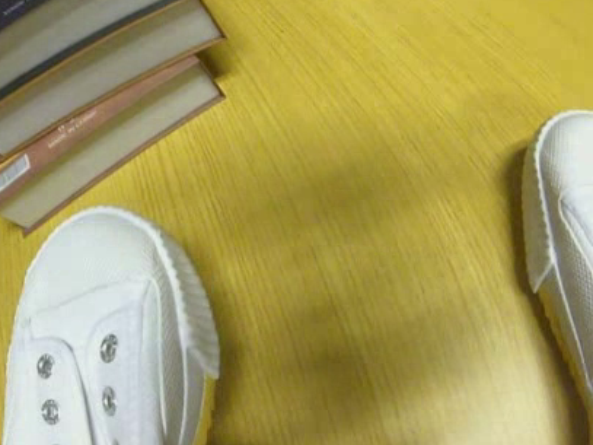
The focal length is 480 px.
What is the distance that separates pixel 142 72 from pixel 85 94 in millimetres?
37

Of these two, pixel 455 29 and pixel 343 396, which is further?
pixel 455 29

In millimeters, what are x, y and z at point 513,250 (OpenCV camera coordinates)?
(106, 10, 214)

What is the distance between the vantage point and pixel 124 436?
121mm

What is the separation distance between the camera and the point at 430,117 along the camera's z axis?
0.255 metres

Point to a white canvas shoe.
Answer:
(105, 355)

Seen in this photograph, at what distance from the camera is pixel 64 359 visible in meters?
0.143

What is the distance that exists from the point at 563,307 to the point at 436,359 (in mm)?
65

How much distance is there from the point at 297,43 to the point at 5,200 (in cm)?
22.4

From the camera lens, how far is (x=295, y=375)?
0.702 feet

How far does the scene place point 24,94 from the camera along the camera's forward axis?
23.3 cm

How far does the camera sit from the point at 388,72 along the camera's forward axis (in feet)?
0.902

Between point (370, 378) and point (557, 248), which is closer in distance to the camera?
point (557, 248)

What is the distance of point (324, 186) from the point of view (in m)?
0.253

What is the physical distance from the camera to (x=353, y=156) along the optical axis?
256mm

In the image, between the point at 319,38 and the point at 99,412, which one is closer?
the point at 99,412

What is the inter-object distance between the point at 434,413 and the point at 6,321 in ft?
0.879

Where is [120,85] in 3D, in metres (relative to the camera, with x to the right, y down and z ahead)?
(-0.097, -0.096, 0.259)

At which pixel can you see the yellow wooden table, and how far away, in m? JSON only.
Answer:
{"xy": [375, 194], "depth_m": 0.244}
